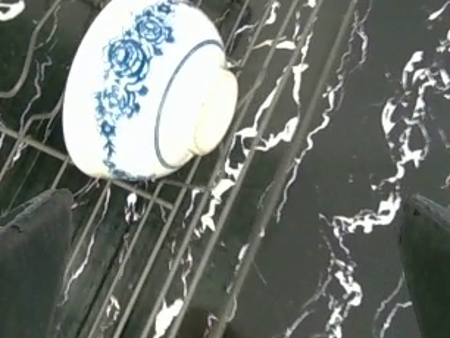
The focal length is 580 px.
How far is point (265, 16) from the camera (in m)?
0.437
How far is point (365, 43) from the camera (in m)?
0.468
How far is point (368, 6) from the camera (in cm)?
47.2
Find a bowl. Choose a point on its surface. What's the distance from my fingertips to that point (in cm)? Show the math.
Where the fingertips would meet: at (229, 207), depth ≈ 14.9 cm
Bowl: at (150, 93), depth ≈ 28.7 cm
Forward = object depth - fingertip depth = 28.7 - 14.9 = 13.8 cm
Right of the fingertips ≈ -4.1 cm
Down from the fingertips ≈ -3.9 cm
Straight-line distance = √(forward² + right² + down²) = √(13.8² + (-4.1)² + (-3.9)²) = 14.9 cm
